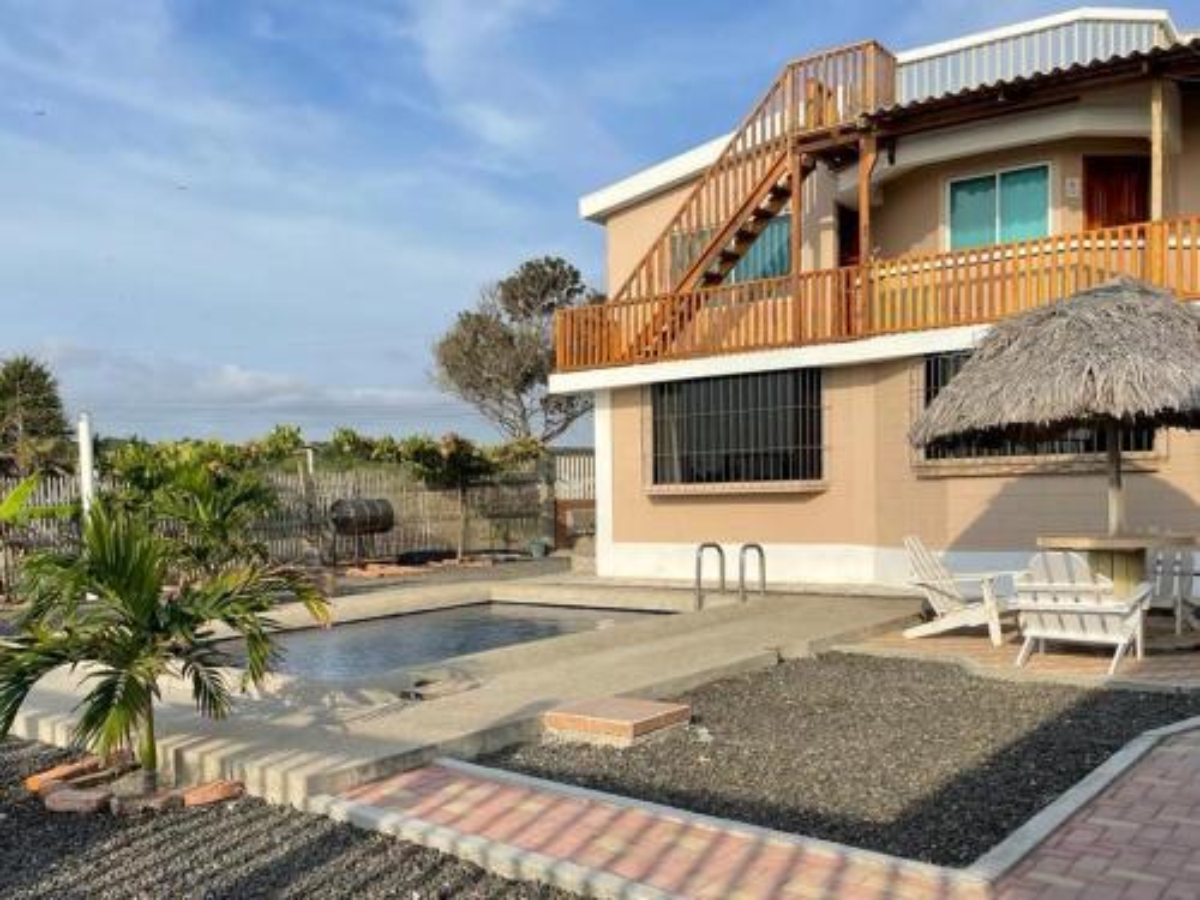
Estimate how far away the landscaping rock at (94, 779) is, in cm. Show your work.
Endpoints: (70, 782), (125, 771)
Real span ≈ 30.8 cm
Apparent span = √((125 − 70)² + (782 − 771)²) = 56 px
Focal length ≈ 1090 px
Depth = focal length × real span ÷ apparent span = 1090 × 30.8 ÷ 56 = 599.5 cm
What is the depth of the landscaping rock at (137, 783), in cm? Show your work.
Endpoints: (112, 784), (157, 781)
Real span ≈ 24.4 cm
Apparent span = √((157 − 112)² + (784 − 781)²) = 45 px
Depth = focal length × real span ÷ apparent span = 1090 × 24.4 ÷ 45 = 591.0 cm
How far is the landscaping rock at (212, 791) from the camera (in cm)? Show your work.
Endpoints: (181, 799), (243, 786)
Real span ≈ 32.6 cm
Apparent span = √((243 − 181)² + (799 − 786)²) = 63 px
Depth = focal length × real span ÷ apparent span = 1090 × 32.6 ÷ 63 = 564.0 cm
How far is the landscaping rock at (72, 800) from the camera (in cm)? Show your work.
Endpoints: (42, 799), (108, 801)
Real span ≈ 34.2 cm
Apparent span = √((108 − 42)² + (801 − 799)²) = 66 px
Depth = focal length × real span ÷ apparent span = 1090 × 34.2 ÷ 66 = 564.8 cm
